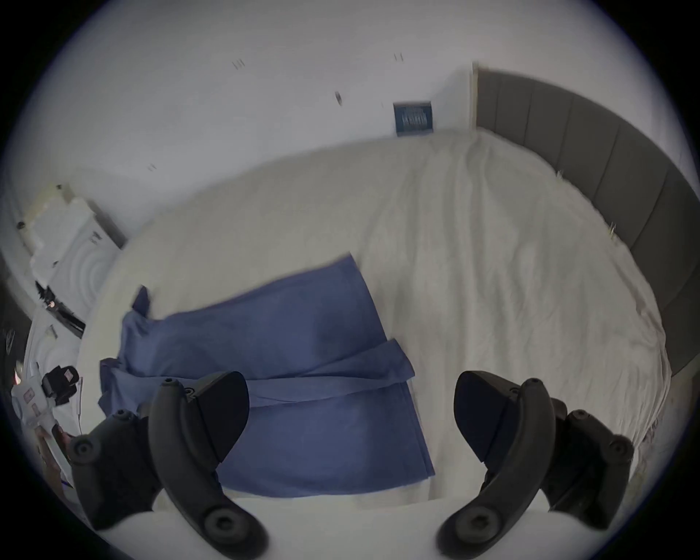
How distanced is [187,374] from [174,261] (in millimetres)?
366

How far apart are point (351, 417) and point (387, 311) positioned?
0.131 meters

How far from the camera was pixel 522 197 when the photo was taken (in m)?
0.312

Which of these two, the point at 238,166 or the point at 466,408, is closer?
the point at 466,408

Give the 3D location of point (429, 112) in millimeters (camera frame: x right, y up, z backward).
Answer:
(352, 741, -672)

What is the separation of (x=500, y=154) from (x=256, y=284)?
2.350 ft

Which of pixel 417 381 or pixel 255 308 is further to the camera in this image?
pixel 255 308

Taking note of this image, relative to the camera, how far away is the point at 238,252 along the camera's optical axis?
0.381 meters

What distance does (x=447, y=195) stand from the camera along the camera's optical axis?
0.349 meters

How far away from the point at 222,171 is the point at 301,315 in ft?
2.999

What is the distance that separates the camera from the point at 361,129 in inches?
28.77

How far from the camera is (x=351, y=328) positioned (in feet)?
0.803

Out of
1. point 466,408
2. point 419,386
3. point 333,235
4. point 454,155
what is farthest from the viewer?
point 454,155

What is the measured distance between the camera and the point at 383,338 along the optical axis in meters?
0.232

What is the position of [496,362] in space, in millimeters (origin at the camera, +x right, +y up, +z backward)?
(166, -94, -185)

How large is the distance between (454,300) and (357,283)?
12.9 centimetres

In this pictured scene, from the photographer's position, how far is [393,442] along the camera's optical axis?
0.165 metres

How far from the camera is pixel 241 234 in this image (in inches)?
16.44

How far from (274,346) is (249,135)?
882 mm

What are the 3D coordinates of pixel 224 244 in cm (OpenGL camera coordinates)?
(-28.6, 8.1, -41.3)

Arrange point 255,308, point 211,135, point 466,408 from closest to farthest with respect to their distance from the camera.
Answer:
point 466,408 < point 255,308 < point 211,135

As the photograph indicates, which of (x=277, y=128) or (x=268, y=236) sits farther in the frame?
(x=277, y=128)

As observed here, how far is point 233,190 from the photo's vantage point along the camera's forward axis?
62.8 cm
